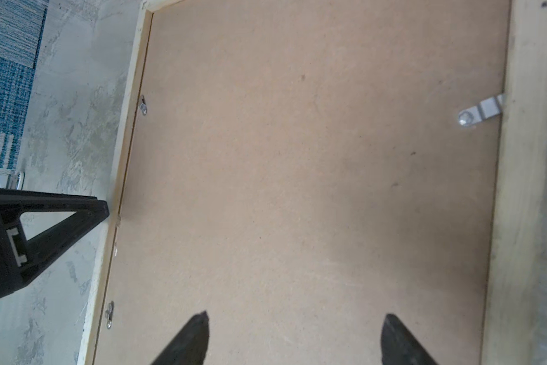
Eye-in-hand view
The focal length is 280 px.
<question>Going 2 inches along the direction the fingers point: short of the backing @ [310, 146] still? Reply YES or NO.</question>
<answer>YES.</answer>
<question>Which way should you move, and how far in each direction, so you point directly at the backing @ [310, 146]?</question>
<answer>0.5 inches to the right and 0.8 inches up.</answer>
